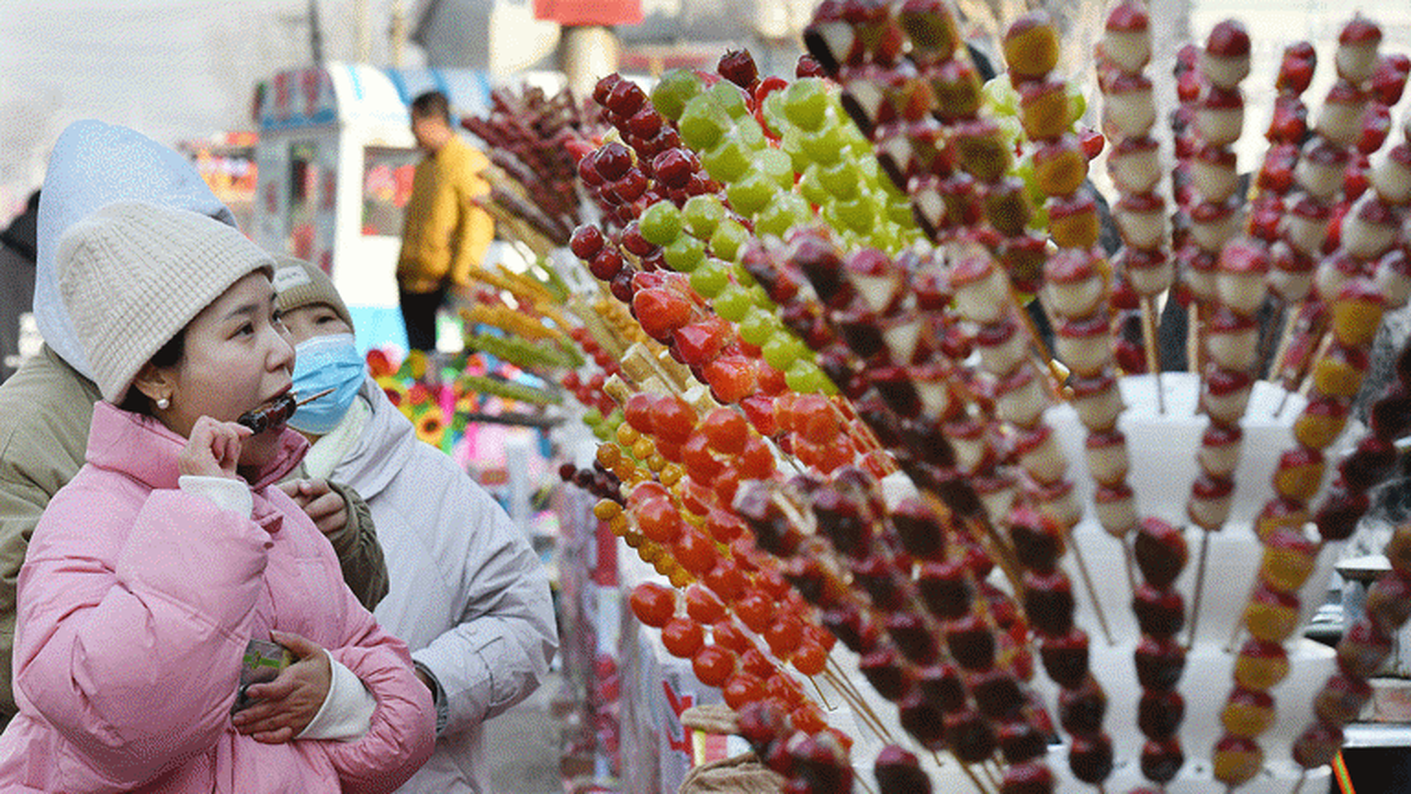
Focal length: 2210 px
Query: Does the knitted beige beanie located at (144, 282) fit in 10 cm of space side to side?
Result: No
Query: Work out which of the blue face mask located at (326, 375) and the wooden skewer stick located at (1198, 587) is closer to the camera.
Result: The wooden skewer stick
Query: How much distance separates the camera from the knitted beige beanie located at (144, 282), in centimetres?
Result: 227.6 cm
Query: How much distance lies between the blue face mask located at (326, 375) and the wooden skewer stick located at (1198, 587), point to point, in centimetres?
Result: 149.0 cm
